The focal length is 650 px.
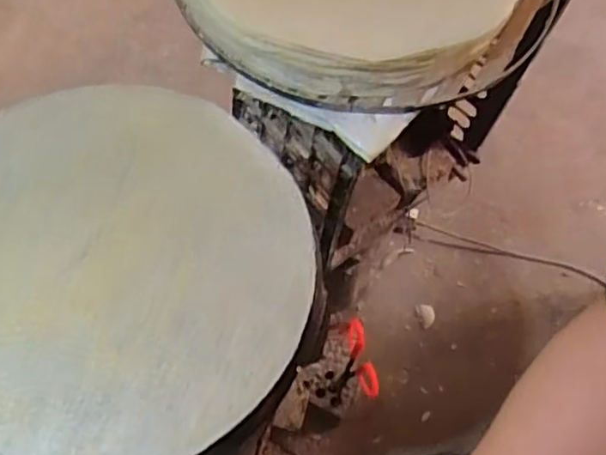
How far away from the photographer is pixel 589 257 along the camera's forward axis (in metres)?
1.628

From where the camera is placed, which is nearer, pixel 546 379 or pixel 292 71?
pixel 546 379

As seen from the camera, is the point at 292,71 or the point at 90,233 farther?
the point at 292,71

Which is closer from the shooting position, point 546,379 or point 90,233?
point 546,379

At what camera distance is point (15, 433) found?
478 millimetres

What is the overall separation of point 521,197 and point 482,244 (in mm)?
193

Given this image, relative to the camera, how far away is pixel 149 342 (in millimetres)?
522

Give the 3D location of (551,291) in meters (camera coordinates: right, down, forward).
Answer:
(0.573, 0.151, 1.585)

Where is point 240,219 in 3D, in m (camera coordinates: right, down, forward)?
(-0.057, -0.007, 0.597)

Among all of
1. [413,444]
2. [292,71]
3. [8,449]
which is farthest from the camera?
[413,444]

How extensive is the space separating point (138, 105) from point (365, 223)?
57.4 centimetres

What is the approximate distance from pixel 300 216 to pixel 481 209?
120.7 cm

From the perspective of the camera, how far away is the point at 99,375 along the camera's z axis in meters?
0.506

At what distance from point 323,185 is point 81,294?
0.518m

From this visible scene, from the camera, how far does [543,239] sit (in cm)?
166.3

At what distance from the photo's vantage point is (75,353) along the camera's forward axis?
0.512 metres

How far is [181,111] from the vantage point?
645 millimetres

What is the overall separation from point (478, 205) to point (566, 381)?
4.485ft

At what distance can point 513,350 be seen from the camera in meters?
1.479

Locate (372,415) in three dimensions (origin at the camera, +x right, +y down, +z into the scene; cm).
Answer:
(14.4, 39.1, 135.8)

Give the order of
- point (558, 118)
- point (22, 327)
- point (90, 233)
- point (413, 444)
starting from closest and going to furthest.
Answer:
point (22, 327) < point (90, 233) < point (413, 444) < point (558, 118)

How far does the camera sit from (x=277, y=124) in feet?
3.356

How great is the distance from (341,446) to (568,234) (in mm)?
781
